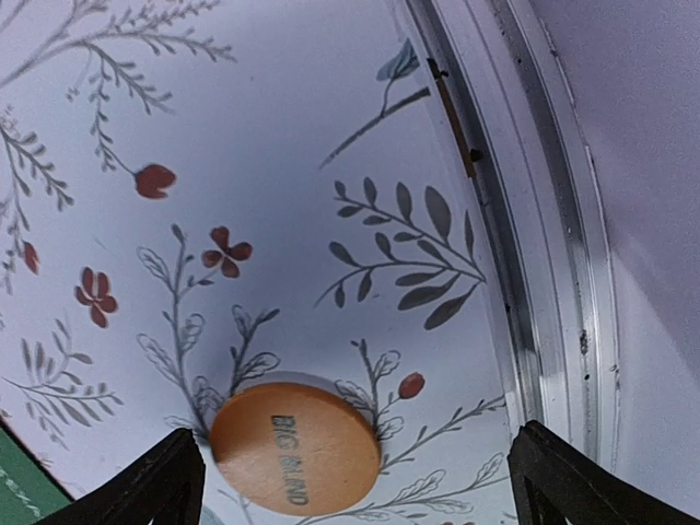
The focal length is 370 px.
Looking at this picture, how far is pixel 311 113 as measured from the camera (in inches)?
3.04

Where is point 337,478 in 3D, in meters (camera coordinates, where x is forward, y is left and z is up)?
(0.093, 0.004, -0.062)

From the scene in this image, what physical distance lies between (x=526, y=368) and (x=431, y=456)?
0.193 ft

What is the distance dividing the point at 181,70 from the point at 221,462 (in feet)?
0.354

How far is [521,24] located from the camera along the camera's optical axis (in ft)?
0.366

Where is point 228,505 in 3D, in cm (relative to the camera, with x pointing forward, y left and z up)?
(10.2, 4.1, -8.2)

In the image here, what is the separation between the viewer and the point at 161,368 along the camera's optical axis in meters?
0.092

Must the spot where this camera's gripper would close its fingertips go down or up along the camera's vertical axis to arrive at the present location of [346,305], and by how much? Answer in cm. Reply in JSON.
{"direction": "up", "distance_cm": 4.2}

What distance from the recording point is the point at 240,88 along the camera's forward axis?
0.252 ft

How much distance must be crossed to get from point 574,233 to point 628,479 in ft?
0.498

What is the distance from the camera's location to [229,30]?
0.074 meters

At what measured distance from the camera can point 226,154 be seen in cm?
8.0

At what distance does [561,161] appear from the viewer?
121 millimetres

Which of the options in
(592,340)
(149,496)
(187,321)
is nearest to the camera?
(149,496)

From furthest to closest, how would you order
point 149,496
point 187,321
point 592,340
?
1. point 592,340
2. point 187,321
3. point 149,496

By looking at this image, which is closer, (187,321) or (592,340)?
(187,321)

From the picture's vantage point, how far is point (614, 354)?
0.135 m

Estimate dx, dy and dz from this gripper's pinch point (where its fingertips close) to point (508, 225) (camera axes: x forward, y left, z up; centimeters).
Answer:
(1.9, -4.9, 6.3)

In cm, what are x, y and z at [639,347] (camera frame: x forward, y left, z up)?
(12.6, -12.5, -3.8)

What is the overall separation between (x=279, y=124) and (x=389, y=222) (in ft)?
0.108

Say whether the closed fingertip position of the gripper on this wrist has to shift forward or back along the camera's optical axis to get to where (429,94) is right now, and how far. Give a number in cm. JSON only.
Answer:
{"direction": "back", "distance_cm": 1.8}

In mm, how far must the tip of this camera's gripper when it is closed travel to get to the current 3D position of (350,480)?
10

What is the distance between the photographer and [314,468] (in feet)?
0.305

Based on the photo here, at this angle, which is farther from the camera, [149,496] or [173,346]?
[173,346]

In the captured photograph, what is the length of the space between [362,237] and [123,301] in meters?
0.067

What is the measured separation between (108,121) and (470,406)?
0.398ft
